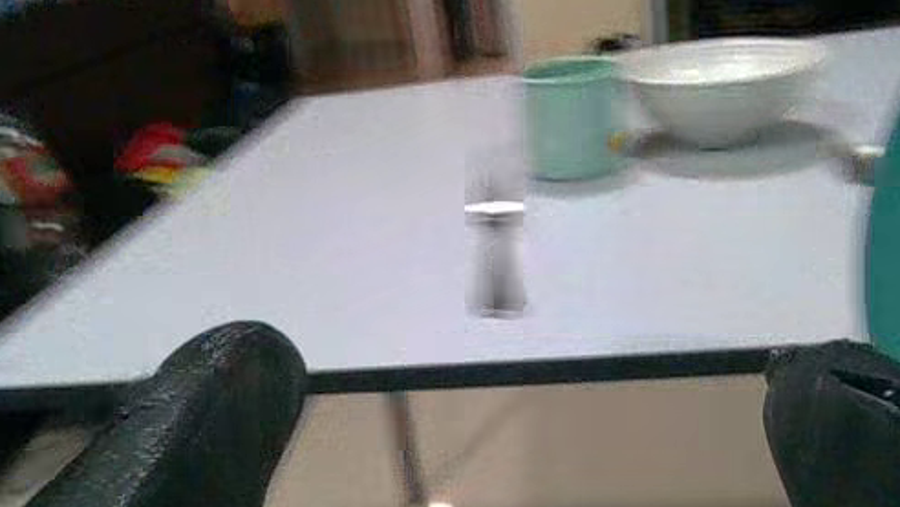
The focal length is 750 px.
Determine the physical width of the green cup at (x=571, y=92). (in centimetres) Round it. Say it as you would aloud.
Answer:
Seven centimetres.
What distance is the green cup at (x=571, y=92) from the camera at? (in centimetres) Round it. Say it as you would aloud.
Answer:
Fifty-one centimetres.
